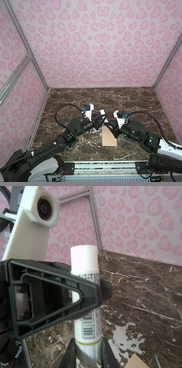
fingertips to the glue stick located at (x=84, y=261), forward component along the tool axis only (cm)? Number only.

1.6

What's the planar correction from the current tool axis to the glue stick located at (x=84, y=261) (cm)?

0.1 to the left; 6.1 up

